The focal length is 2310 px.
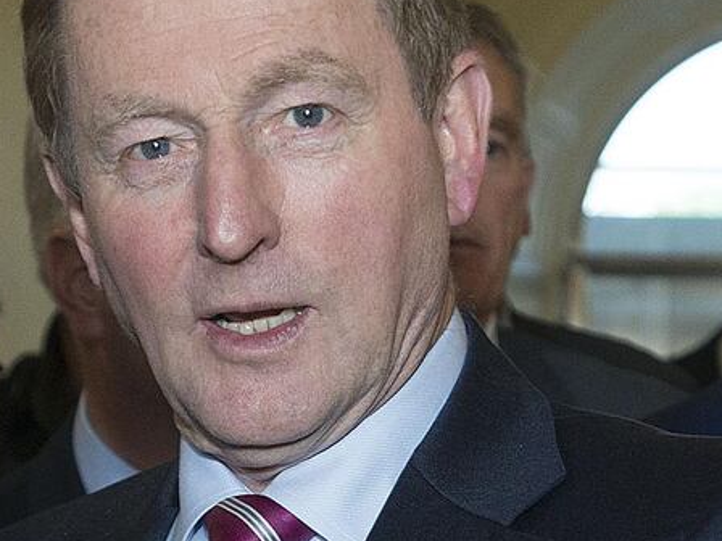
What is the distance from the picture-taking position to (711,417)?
3279 millimetres

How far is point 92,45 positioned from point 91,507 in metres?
0.61

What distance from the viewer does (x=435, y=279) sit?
230 centimetres

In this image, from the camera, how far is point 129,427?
3855mm

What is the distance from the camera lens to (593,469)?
7.23 feet

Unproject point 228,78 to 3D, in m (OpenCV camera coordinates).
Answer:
(-0.12, -0.18, 2.13)

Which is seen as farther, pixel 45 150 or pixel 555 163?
pixel 555 163

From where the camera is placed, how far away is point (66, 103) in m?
2.32

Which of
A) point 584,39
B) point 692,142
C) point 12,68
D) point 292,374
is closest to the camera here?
point 292,374

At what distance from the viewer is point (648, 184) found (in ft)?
44.3

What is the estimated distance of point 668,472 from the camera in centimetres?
215

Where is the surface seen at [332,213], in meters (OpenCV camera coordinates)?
(-0.03, -0.05, 2.14)

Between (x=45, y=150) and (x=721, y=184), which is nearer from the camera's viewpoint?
(x=45, y=150)

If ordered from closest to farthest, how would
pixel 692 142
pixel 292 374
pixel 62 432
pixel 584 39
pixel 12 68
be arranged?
pixel 292 374, pixel 62 432, pixel 12 68, pixel 584 39, pixel 692 142

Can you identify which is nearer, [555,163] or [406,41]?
[406,41]

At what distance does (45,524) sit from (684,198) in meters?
11.3

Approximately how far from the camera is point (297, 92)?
2.14 meters

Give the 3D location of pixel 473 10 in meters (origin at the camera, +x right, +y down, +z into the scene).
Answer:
(0.22, -0.52, 4.63)

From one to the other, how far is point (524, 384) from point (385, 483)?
0.19 metres

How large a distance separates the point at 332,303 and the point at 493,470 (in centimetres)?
23

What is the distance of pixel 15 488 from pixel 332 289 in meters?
1.59

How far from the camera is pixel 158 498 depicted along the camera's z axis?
246 centimetres

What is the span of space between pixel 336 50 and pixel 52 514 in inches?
29.6
